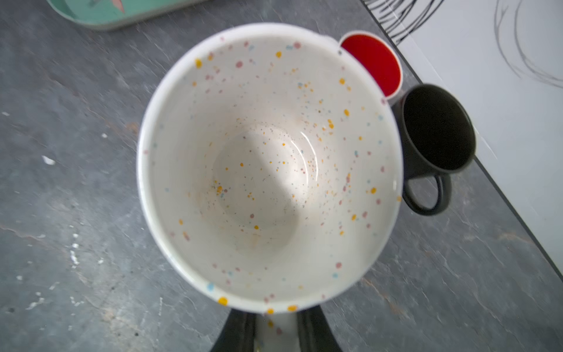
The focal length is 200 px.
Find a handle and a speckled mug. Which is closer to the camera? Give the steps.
Handle: pixel (442, 179), depth ~ 19.3 cm
Speckled mug: pixel (270, 160), depth ~ 12.6 cm
Comparison: 12.6 < 19.3
Answer: speckled mug
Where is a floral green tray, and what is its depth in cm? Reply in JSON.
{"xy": [102, 15], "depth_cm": 24.5}
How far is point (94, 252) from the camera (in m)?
0.192
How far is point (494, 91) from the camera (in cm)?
31.0
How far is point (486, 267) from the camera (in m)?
0.289
